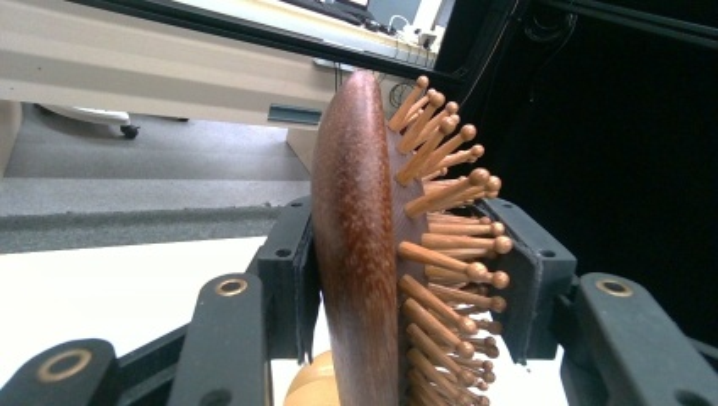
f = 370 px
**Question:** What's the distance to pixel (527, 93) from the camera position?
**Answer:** 128.7cm

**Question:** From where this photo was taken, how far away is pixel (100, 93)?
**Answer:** 108.8cm

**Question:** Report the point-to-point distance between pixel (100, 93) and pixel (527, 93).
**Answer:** 137.8cm

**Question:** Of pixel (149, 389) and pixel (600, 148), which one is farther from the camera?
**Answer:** Pixel (600, 148)

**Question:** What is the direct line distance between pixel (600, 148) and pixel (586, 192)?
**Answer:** 13.8cm

